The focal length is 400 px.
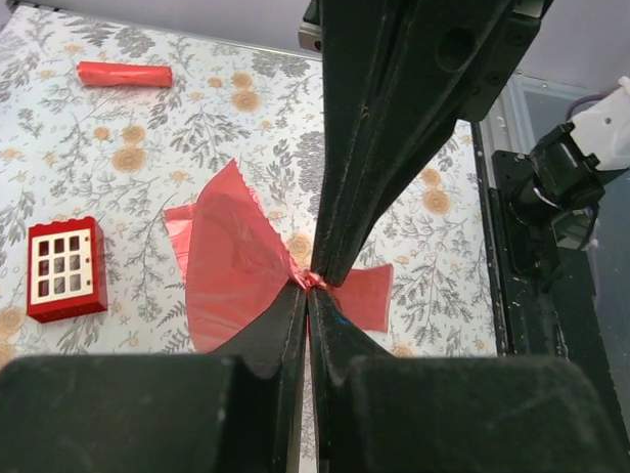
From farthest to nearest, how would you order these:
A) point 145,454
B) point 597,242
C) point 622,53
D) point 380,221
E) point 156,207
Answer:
point 622,53
point 597,242
point 380,221
point 156,207
point 145,454

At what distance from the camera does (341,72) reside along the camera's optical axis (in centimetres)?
10.4

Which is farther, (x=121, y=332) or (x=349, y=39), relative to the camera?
(x=121, y=332)

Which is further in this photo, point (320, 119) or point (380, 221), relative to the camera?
point (320, 119)

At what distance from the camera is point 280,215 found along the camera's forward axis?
498mm

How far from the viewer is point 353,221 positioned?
124mm

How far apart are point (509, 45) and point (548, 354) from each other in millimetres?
456

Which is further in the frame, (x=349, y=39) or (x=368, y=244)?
(x=368, y=244)

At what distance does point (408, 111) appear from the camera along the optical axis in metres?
0.103

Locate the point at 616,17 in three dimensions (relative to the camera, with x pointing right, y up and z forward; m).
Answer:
(0.456, 0.331, 0.607)

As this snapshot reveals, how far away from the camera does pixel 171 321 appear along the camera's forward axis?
41.9 cm

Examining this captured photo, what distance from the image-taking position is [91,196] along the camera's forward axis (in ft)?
1.539

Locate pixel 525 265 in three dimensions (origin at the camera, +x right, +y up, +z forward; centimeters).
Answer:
(27.0, -3.7, 51.5)

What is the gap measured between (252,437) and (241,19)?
0.702 m

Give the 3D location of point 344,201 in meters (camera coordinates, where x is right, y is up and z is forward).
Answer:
(0.009, 0.011, 0.121)

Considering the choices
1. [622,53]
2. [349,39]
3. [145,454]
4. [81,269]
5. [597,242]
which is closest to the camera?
[145,454]

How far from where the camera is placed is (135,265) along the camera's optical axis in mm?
440

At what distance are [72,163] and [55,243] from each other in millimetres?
131

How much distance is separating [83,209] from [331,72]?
449 mm

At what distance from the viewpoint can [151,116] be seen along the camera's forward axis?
53.7cm

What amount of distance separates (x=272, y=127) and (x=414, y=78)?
0.483 meters

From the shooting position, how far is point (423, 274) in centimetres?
49.2

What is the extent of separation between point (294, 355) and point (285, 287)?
52 millimetres
